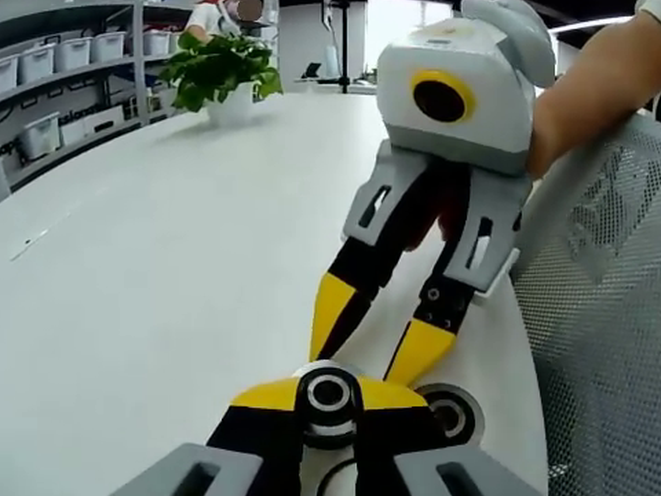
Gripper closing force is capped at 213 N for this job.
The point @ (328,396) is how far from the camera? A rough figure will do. About 121 millimetres
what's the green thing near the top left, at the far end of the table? a leafy plant in a white pot
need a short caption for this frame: Two yellow-tipped grippers meet at a round part on a white table.
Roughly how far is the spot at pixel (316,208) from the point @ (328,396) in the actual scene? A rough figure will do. About 223 millimetres
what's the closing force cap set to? 213 N
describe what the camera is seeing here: A wrist view over a white table shows yellow-tipped gripper fingers at a round black and silver part, with a second handheld-looking gripper reaching in from the upper right, a similar round part beside it, and a potted plant and shelves of bins behind.
